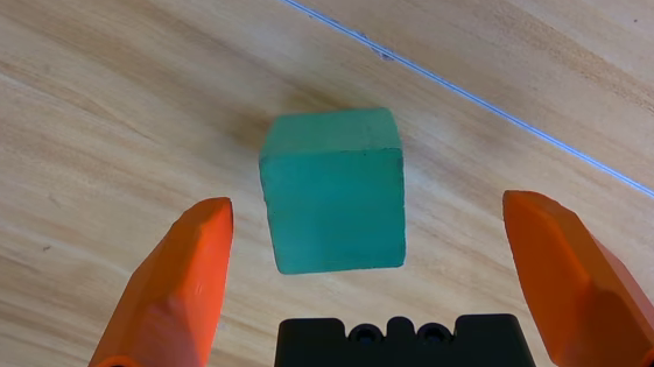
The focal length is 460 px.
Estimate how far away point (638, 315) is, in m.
0.09
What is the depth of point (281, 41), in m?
0.15
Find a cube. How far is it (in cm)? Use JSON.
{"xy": [333, 191], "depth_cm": 13.2}
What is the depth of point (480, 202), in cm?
17.9
